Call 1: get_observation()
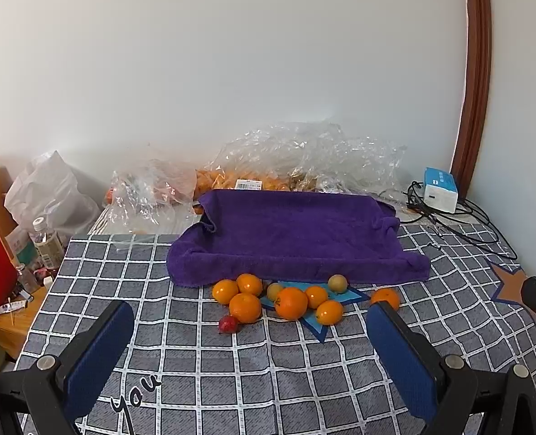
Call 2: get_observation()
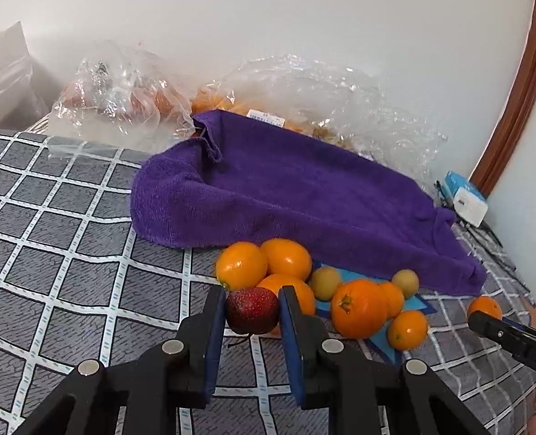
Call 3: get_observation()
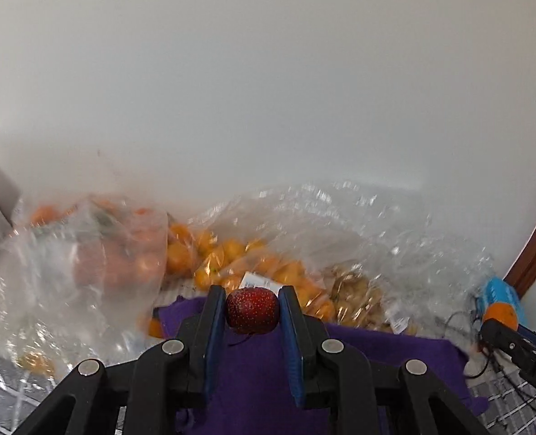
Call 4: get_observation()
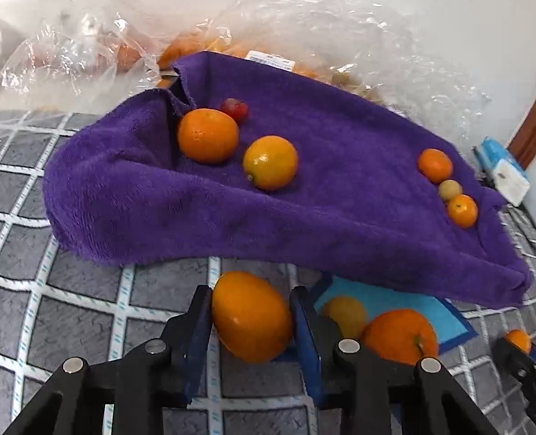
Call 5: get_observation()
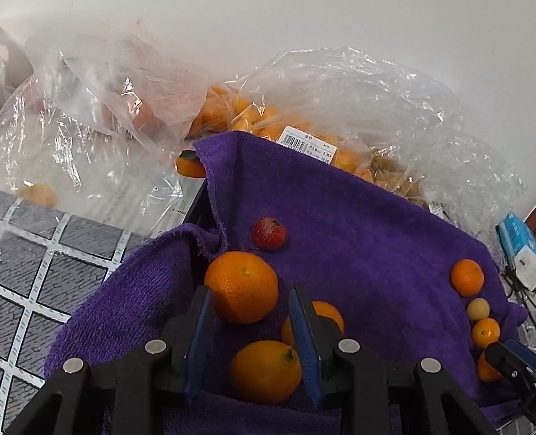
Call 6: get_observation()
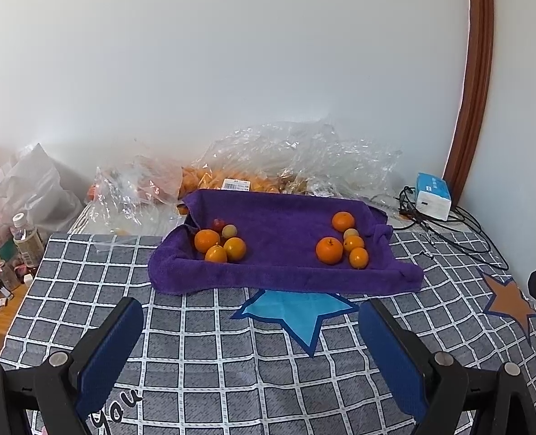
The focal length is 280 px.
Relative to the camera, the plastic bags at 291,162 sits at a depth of 0.605 meters.
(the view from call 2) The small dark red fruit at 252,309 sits 0.106 meters from the camera.
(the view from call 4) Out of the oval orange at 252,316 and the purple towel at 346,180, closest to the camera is the oval orange.
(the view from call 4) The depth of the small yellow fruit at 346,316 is 0.118 meters.
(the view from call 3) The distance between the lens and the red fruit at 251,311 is 0.107 meters.
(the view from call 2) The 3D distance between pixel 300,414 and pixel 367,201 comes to 0.288 meters.
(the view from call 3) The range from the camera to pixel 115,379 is 0.063 meters.
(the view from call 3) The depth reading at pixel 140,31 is 0.241 meters.
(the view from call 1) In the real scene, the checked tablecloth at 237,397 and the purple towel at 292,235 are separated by 0.295 meters, point to point.
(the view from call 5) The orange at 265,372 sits 0.097 meters from the camera.
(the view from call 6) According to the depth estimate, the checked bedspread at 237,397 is 0.233 meters from the camera.
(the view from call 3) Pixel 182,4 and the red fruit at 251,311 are 0.312 meters apart.
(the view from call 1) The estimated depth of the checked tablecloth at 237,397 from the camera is 0.237 meters.
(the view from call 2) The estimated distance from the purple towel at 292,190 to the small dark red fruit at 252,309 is 0.211 meters.
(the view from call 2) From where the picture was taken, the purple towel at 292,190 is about 0.303 meters away.
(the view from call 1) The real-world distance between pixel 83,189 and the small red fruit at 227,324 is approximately 0.626 meters.
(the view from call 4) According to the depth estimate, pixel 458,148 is 0.378 meters from the camera.
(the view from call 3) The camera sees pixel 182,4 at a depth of 0.230 meters.
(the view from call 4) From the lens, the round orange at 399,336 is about 0.101 meters away.
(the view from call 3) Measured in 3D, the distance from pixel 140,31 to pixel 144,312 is 0.300 meters.
